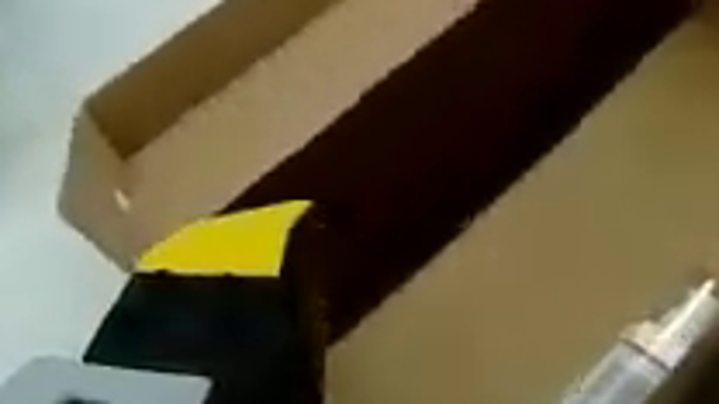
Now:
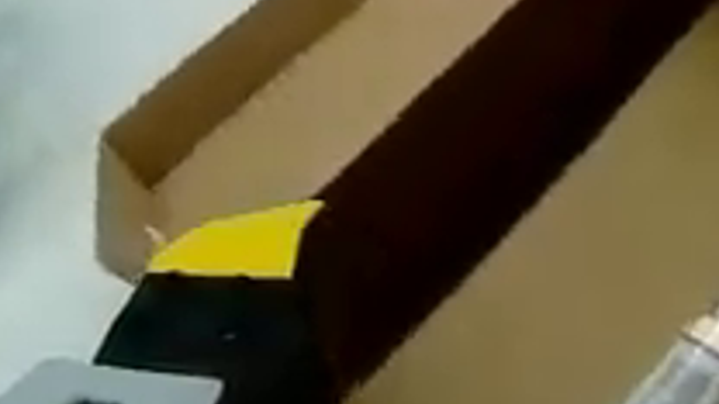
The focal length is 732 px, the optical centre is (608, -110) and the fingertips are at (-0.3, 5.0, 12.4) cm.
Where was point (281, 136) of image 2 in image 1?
[250, 119]
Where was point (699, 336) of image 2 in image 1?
[641, 342]
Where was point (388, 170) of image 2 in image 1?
[343, 157]
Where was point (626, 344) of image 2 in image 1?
[571, 343]
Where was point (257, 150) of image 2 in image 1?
[227, 131]
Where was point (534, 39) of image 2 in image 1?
[496, 41]
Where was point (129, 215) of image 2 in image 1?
[100, 180]
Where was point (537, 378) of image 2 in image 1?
[480, 371]
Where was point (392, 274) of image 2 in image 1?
[350, 261]
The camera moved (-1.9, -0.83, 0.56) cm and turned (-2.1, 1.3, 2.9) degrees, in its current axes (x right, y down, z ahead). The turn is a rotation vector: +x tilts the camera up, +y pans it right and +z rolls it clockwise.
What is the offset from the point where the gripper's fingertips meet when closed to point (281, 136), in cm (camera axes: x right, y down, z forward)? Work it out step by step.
Match in image 1: (250, 119)
Lens distortion: too large to triangulate
Depth ≈ 28.8 cm
Right of the camera ≈ -14.5 cm
Down from the camera ≈ 10.9 cm
From the fingertips = (right, down, depth) - fingertips = (-14.5, 10.9, 28.8) - (-0.3, 5.0, 12.4) = (-14.2, 5.9, 16.4) cm
Between the fingers? no
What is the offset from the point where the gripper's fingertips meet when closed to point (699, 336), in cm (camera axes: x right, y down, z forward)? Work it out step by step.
Match in image 1: (641, 342)
Lens distortion: too large to triangulate
Depth ≈ 23.4 cm
Right of the camera ≈ 3.4 cm
Down from the camera ≈ 16.6 cm
From the fingertips = (right, down, depth) - fingertips = (3.4, 16.6, 23.4) - (-0.3, 5.0, 12.4) = (3.7, 11.6, 11.0) cm
Between the fingers? no
